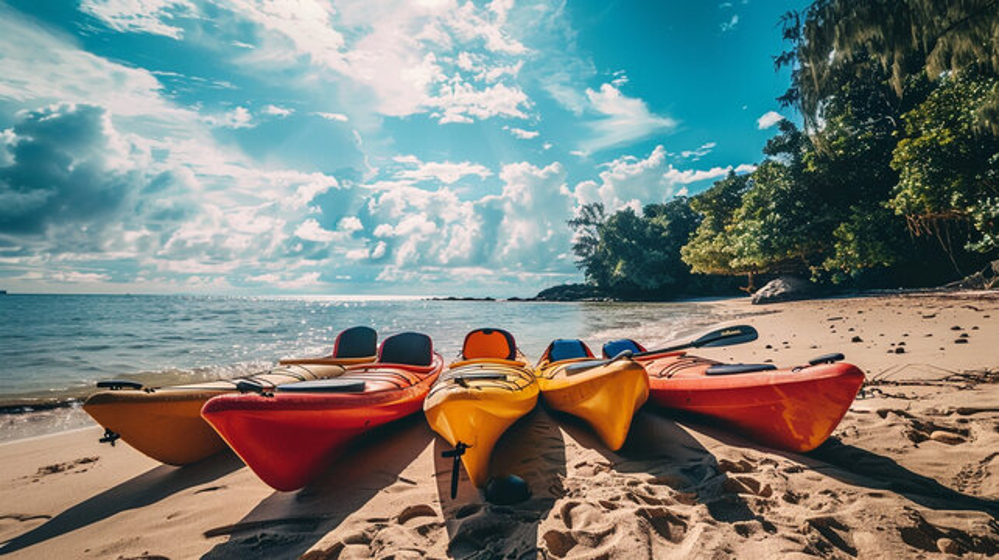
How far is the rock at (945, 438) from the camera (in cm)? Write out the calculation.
Edges: (929, 434), (966, 441)
Real size ≈ 30.6 cm
Size in the image = √((966 − 929)² + (441 − 434)²) = 38 px
Focal length ≈ 370 px
Depth = focal length × real size / size in the image = 370 × 30.6 / 38 = 297.9 cm
